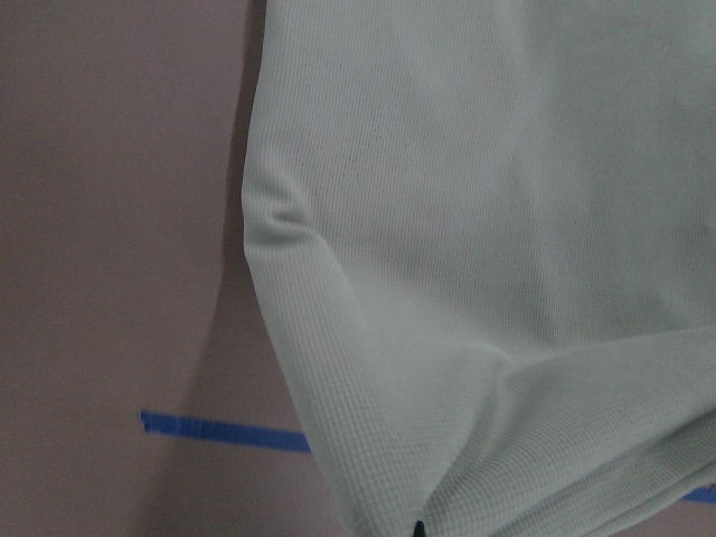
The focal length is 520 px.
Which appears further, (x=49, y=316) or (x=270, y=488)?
(x=270, y=488)

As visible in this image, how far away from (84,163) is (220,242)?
7.6cm

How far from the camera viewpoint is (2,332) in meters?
0.255

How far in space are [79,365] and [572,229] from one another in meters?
0.273

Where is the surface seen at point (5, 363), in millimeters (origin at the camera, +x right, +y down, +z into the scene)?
(-174, 45, 256)

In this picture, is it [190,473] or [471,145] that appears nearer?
[190,473]

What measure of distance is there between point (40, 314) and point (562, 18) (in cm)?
33.6

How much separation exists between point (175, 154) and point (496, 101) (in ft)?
0.591

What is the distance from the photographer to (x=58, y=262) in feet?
0.835

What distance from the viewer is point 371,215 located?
0.264m

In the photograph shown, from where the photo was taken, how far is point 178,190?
0.872ft

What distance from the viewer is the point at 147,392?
10.37 inches

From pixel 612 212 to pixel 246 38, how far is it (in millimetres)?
230

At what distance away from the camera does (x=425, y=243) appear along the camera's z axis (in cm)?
27.2

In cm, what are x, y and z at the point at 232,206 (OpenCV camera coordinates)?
(-6.5, -3.4, 27.0)

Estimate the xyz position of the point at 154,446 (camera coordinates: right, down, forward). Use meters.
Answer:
(-0.103, 0.089, 0.264)

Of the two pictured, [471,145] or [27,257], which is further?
[471,145]

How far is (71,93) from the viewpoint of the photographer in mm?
256

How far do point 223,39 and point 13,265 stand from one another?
6.06 inches

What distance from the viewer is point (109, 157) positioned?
0.851 ft

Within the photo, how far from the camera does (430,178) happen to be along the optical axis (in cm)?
27.9
